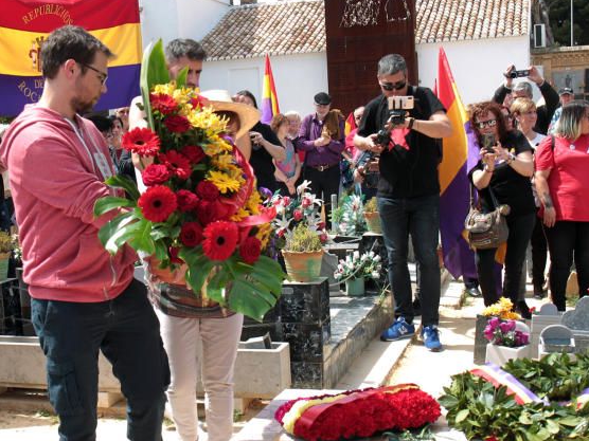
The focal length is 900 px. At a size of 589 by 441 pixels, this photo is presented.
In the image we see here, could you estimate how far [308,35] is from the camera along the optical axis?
3137cm

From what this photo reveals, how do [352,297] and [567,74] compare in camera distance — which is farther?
[567,74]

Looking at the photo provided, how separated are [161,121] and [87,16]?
457 centimetres

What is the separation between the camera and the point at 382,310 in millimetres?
7335

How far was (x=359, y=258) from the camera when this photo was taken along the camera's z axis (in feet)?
24.4

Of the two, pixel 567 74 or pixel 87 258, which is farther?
pixel 567 74

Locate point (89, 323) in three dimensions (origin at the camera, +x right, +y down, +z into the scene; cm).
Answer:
(-74, 37, 320)

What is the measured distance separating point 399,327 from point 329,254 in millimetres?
972

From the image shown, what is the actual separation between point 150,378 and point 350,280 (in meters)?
4.08

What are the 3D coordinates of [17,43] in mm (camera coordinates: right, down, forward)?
(-2167, -1384, 7028)

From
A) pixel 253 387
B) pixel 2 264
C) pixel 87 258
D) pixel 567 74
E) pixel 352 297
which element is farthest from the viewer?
pixel 567 74

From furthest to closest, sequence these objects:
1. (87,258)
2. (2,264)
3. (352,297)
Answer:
(352,297) → (2,264) → (87,258)

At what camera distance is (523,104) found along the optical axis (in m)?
7.83

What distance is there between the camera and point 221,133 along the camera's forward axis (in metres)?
3.79

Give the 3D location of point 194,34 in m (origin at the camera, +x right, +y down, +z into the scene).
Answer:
(-3.66, -6.79, 33.17)

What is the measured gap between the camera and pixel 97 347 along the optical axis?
3297mm

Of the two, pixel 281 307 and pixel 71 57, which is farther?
pixel 281 307

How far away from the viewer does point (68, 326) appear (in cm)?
317

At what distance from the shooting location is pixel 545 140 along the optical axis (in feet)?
23.5

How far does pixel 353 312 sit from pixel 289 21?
27.2 metres

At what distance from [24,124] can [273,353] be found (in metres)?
2.38

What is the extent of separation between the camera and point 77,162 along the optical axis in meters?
3.14

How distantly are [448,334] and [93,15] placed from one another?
3.92 meters
